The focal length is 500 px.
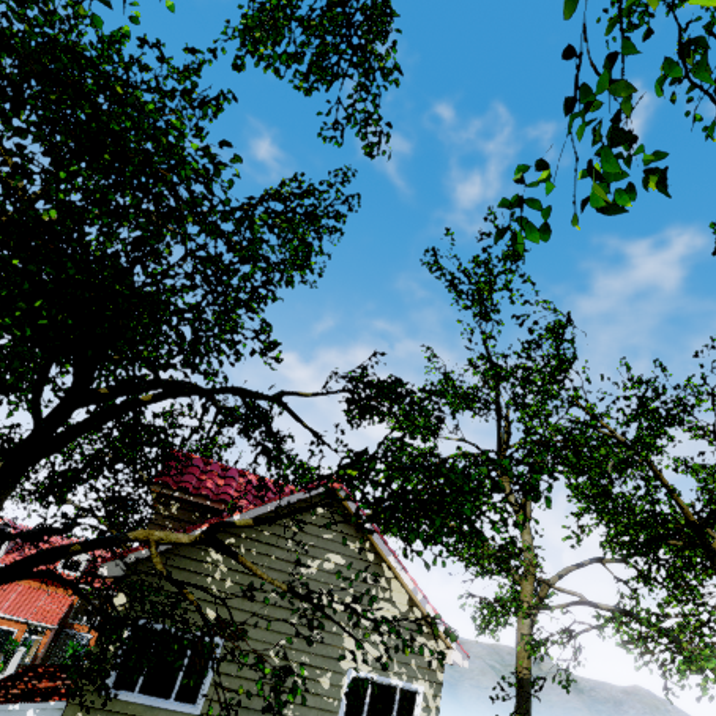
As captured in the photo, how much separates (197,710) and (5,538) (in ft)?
19.8

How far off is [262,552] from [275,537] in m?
0.46

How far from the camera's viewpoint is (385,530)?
32797 millimetres

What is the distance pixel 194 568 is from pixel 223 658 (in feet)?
19.2

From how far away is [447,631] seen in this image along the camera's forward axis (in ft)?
20.6

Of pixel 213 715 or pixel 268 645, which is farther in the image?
pixel 268 645

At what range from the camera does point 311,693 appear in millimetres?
11771

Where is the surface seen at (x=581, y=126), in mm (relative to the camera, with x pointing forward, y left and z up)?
(3211, -1485, 1535)

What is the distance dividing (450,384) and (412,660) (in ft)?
83.4

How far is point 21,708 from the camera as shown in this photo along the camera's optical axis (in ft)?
33.5

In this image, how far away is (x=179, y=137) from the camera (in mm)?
6982

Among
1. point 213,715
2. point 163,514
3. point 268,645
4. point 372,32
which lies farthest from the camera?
point 372,32

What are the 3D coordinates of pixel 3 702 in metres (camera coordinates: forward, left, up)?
(10.17, 6.65, -6.49)

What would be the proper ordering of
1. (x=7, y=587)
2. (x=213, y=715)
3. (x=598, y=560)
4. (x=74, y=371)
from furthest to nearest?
(x=7, y=587) > (x=598, y=560) > (x=213, y=715) > (x=74, y=371)

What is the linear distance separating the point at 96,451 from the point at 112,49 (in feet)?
34.5

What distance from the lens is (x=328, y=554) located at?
13098 mm

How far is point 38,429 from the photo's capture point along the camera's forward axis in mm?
8251

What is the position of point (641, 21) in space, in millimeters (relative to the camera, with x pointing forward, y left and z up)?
(16340, -9703, 11527)

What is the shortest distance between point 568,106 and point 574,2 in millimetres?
1624

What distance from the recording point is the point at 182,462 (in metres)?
13.9

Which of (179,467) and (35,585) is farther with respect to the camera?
(35,585)

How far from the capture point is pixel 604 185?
6390 millimetres
